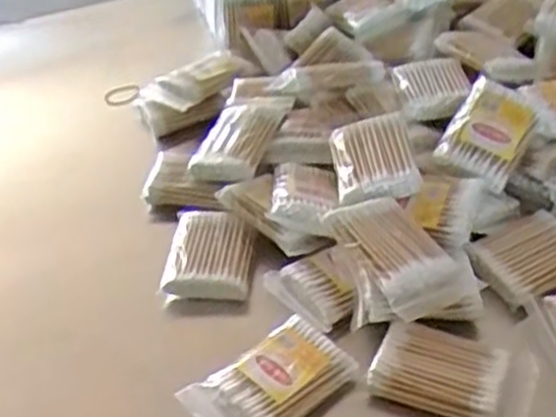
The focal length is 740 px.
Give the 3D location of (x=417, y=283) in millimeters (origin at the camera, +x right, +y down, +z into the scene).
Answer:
(86, 46, 454)

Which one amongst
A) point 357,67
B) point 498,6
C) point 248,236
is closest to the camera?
point 248,236

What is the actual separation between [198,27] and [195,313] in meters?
0.638

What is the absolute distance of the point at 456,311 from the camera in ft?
1.526

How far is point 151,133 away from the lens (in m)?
0.722

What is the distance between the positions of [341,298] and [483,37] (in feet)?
1.060

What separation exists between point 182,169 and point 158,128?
12.8 centimetres

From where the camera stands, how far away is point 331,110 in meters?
0.646

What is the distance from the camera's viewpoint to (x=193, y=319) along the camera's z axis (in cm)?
52.6

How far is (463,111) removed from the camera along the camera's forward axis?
1.835ft

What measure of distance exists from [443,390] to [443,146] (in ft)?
0.640

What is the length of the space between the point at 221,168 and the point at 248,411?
21.5 cm

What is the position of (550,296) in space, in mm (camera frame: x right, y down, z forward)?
(176, 57, 479)

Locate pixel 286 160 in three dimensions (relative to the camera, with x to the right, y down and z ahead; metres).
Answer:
(0.007, -0.038, 0.593)

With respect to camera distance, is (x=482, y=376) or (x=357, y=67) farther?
(x=357, y=67)

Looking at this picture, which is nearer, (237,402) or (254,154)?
(237,402)

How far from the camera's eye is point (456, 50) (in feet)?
2.098

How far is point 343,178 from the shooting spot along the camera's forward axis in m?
0.539

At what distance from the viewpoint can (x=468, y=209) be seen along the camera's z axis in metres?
0.509

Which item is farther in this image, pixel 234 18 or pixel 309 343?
pixel 234 18

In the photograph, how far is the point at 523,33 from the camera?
0.683 meters

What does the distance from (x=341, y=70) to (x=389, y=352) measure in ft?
0.861

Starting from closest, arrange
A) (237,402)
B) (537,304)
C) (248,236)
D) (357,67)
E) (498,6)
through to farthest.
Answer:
(237,402) < (537,304) < (248,236) < (357,67) < (498,6)
